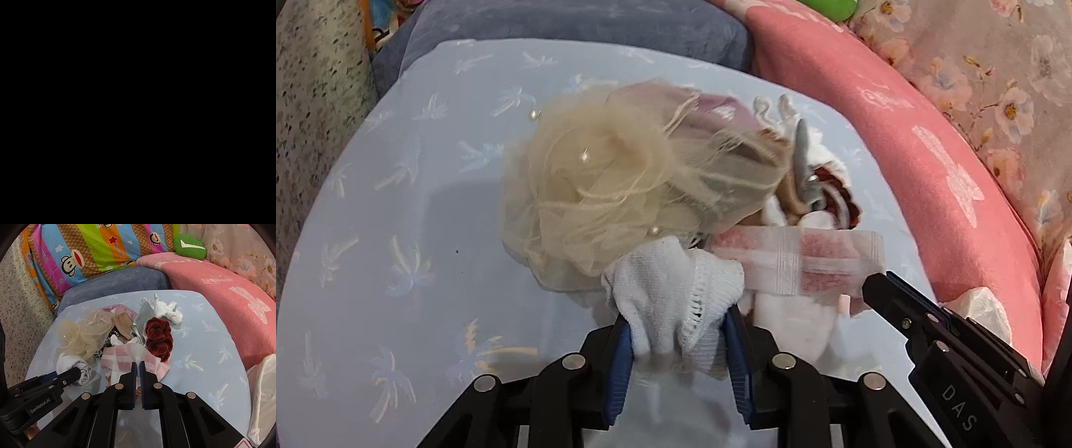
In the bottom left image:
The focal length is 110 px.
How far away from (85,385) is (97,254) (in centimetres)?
86.6

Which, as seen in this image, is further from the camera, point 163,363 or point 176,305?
point 176,305

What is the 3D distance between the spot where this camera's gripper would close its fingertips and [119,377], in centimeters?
4.5

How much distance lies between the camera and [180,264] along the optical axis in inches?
20.10

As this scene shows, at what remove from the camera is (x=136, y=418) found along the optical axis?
137mm

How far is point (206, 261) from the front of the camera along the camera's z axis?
68.3cm

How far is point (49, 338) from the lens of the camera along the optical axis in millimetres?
313

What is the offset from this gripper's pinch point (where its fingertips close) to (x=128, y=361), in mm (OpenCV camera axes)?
(-15, -8, 16)

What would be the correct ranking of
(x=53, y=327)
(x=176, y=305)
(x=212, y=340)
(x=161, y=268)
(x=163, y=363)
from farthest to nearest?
1. (x=161, y=268)
2. (x=53, y=327)
3. (x=176, y=305)
4. (x=212, y=340)
5. (x=163, y=363)

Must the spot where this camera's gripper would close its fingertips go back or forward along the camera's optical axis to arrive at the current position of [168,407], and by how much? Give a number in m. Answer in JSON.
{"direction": "back", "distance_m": 0.072}

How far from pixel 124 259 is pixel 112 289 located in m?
0.45

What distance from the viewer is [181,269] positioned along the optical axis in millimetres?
439

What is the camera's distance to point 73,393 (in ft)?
0.57

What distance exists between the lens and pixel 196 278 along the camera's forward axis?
0.36 metres

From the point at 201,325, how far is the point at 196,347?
0.07 meters

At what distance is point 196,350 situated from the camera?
7.77 inches

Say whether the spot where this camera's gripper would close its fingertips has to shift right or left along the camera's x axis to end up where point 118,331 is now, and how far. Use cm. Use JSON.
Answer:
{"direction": "left", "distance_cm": 3.6}

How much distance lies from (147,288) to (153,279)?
2.96 inches

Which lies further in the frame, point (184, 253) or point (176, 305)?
point (184, 253)

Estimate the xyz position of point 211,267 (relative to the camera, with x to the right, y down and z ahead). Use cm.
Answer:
(53.1, -52.7, 49.9)

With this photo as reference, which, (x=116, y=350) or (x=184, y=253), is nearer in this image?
(x=116, y=350)

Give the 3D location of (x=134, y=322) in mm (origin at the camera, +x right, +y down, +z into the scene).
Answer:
(-8, -31, 186)

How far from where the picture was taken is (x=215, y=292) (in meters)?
0.29

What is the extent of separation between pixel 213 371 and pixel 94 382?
0.23m

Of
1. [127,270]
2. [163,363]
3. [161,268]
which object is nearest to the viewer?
[163,363]

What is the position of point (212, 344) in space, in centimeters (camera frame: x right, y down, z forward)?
(16.7, 1.0, 19.9)

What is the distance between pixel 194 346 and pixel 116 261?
877mm
